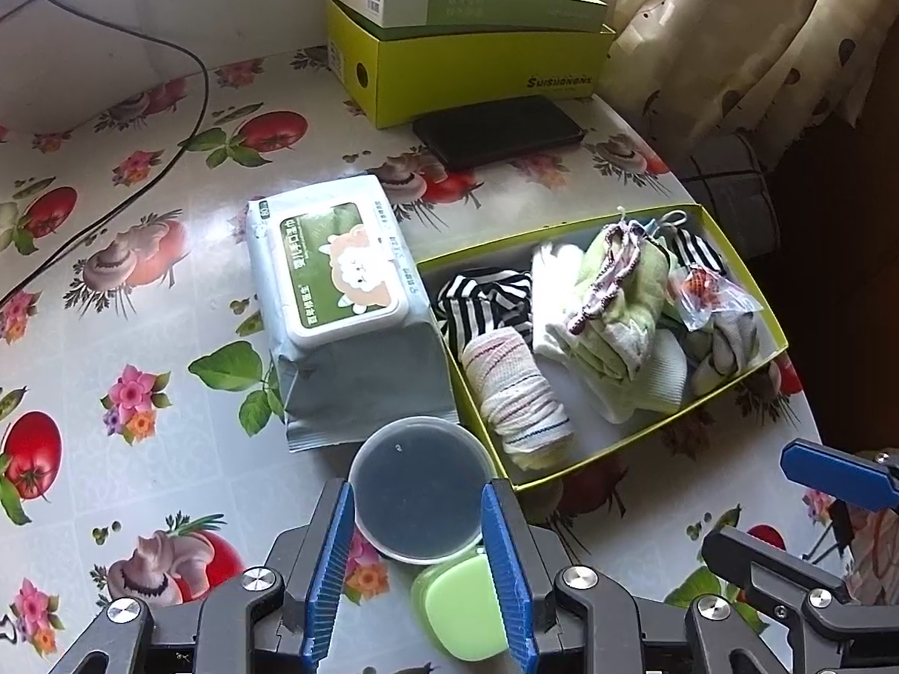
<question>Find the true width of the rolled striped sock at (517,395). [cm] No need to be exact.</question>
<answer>Around 4 cm</answer>
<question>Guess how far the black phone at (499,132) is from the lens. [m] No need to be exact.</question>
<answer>Around 0.38 m</answer>
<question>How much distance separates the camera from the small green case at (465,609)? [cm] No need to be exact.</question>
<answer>Around 18 cm</answer>
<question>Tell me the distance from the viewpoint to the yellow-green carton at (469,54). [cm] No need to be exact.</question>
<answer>Around 33 cm</answer>
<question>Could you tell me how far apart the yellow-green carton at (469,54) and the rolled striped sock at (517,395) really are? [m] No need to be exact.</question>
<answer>Around 0.31 m</answer>
